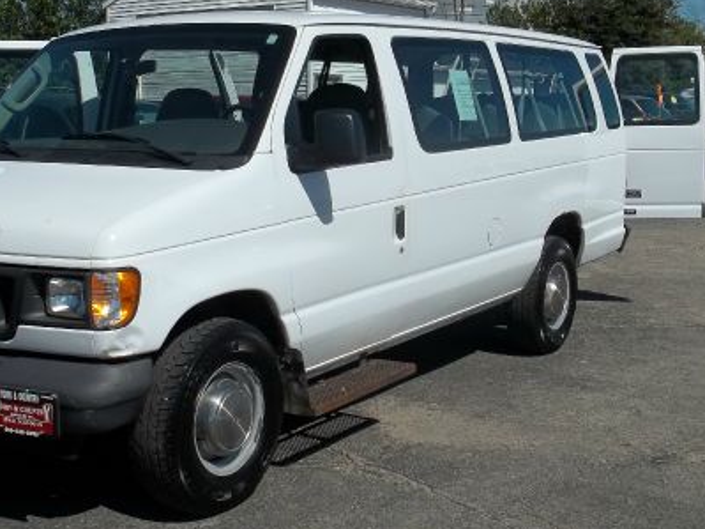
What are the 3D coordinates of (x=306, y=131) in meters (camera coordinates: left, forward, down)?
(0.21, 5.01, -0.61)

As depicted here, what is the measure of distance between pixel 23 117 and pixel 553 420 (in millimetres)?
3249

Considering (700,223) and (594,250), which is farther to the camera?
(700,223)

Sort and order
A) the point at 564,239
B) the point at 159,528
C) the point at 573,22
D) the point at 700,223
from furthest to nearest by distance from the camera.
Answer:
the point at 573,22 > the point at 700,223 > the point at 564,239 > the point at 159,528

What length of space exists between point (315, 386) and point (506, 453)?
1.03 metres

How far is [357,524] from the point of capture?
4535 mm

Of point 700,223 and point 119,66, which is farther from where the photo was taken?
point 700,223

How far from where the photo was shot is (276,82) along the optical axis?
4.87 meters

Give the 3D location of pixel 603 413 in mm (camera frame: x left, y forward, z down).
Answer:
(-1403, 6227, 829)

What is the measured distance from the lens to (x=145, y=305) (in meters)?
4.07

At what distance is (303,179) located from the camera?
15.9 ft

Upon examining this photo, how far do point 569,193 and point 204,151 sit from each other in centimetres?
350

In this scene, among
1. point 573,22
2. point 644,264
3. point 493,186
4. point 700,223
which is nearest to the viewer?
point 493,186

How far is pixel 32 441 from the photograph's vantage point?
407cm

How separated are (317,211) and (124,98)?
3.89 feet

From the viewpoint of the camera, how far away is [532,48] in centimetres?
731

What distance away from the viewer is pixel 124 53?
540 cm

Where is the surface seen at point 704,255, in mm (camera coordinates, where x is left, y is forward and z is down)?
(-3903, 12326, -105)

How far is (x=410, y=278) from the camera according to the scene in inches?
224

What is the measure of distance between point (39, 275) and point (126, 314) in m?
0.37

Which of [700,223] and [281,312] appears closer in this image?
[281,312]

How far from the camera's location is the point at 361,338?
5.41 meters

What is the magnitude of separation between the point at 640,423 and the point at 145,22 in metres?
3.40
